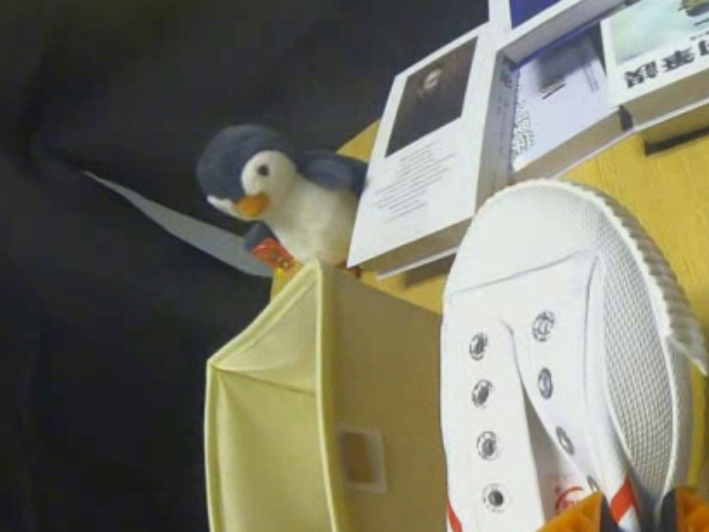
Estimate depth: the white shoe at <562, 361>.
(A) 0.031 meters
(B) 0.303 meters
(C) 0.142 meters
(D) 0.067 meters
C
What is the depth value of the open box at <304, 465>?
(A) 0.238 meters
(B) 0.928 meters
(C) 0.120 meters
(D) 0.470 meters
D
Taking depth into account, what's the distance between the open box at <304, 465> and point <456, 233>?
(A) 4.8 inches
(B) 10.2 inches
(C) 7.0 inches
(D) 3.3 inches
B
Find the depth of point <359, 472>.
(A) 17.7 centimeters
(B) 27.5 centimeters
B
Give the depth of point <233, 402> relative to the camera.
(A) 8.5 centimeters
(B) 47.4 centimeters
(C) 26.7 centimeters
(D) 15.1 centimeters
B
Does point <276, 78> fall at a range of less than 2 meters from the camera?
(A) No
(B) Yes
B
